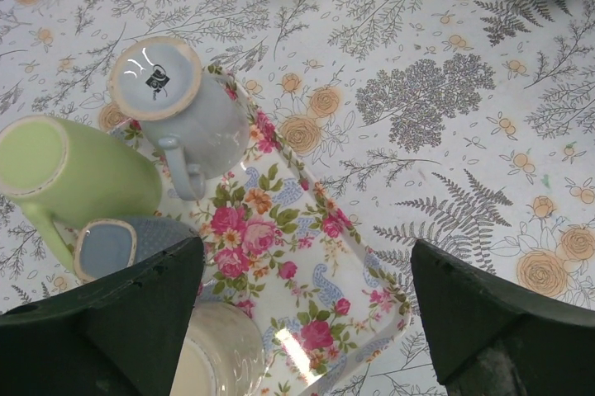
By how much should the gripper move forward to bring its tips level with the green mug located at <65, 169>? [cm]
8.0 centimeters
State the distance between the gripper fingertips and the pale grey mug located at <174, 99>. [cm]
15.9 centimeters
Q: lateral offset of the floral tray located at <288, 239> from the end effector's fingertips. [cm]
Left 1.6 centimeters
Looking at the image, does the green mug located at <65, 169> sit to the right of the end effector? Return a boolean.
False
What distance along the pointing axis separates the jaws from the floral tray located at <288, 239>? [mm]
90 millimeters
